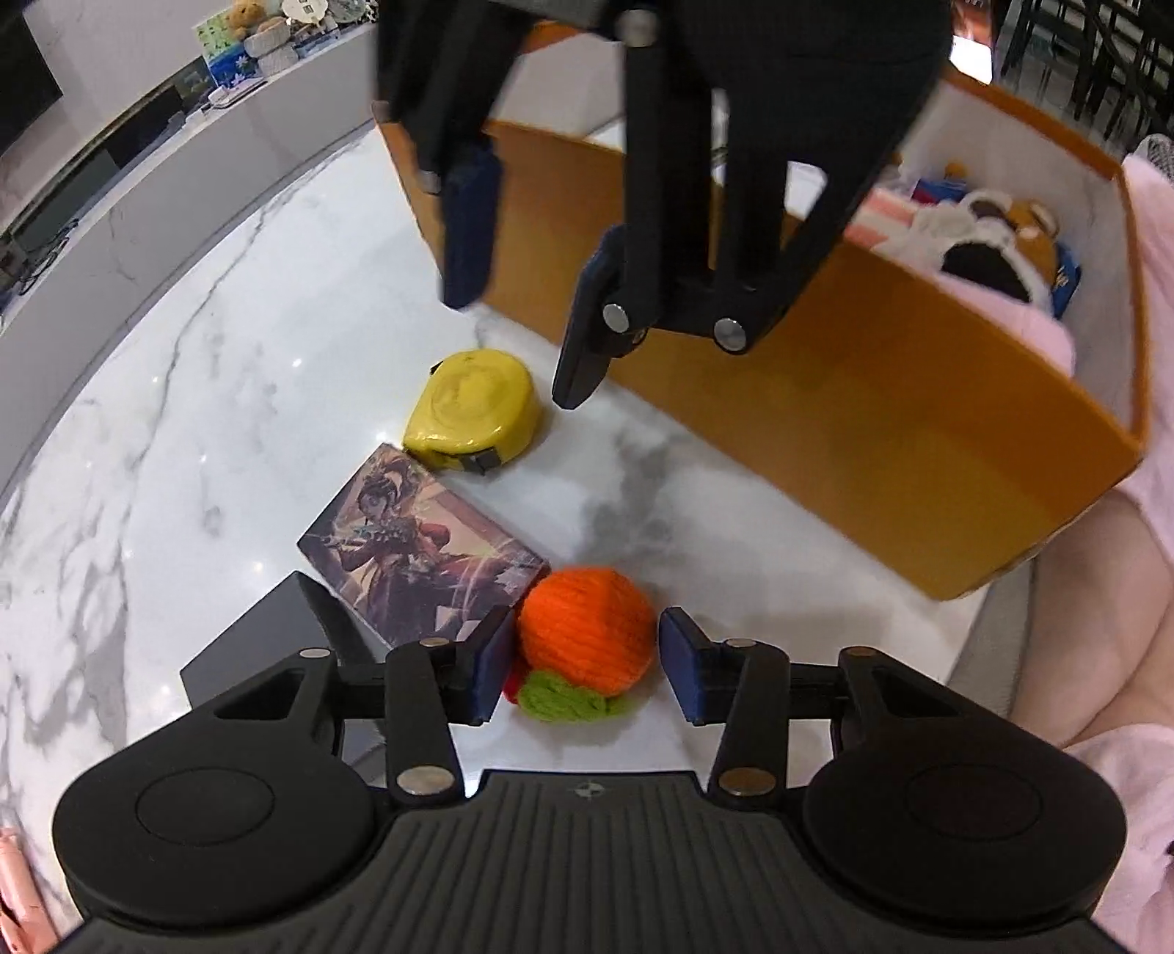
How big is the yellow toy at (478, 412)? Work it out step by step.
Physical span ≈ 5.2 cm
Edge pixels: (451, 468), (507, 354)
Span in pixels = √((507 − 451)² + (468 − 354)²) = 127 px
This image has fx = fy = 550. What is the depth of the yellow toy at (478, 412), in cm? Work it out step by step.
Depth = focal length × physical span ÷ span in pixels = 550 × 5.2 ÷ 127 = 22.5 cm
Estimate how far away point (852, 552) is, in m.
0.20
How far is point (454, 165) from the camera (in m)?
0.12
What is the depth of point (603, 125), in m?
0.31
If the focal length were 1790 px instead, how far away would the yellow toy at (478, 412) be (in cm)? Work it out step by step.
Depth = focal length × physical span ÷ span in pixels = 1790 × 5.2 ÷ 127 = 73.3 cm
